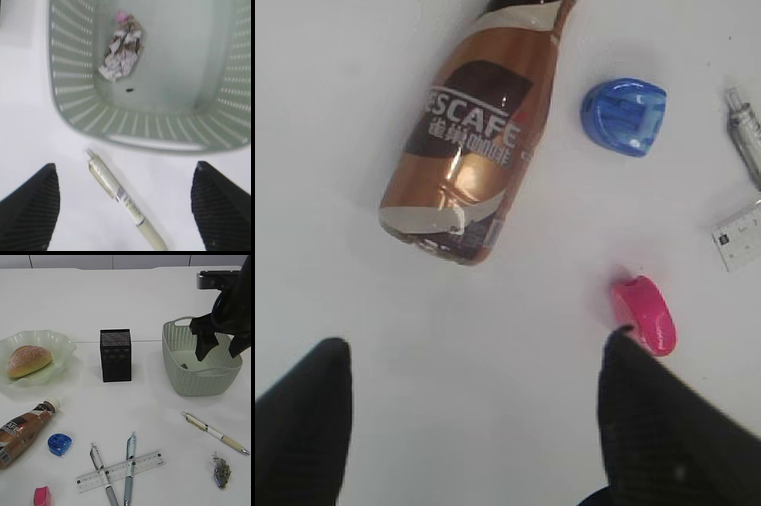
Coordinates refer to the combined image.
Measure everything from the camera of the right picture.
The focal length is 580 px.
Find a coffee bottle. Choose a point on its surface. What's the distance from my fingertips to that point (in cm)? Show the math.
Where the fingertips would meet: at (476, 378), depth ≈ 12.0 cm
Coffee bottle: at (467, 139), depth ≈ 24.7 cm
Forward = object depth - fingertip depth = 24.7 - 12.0 = 12.7 cm
Right of the fingertips ≈ -0.1 cm
Down from the fingertips ≈ -6.8 cm
Distance = sqrt(forward^2 + right^2 + down^2) = sqrt(12.7^2 + (-0.1)^2 + (-6.8)^2) = 14.4 cm
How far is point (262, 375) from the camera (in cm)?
30.9
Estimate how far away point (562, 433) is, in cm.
33.8
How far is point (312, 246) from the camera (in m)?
0.302
